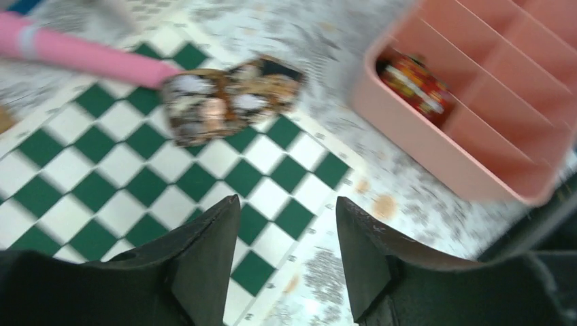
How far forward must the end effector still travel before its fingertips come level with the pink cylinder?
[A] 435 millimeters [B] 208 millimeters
B
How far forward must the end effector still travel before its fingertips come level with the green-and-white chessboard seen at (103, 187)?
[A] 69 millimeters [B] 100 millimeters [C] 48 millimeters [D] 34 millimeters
B
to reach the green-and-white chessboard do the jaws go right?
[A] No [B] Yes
A
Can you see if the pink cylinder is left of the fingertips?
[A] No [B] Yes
B
